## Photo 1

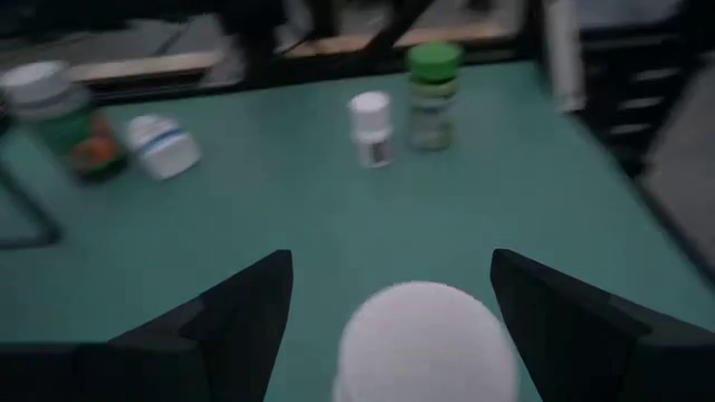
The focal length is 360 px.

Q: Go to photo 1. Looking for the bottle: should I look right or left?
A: Left.
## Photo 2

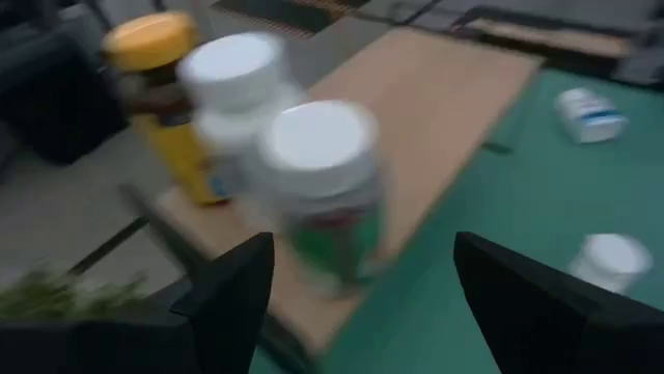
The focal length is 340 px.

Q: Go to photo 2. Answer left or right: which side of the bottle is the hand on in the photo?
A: Right.
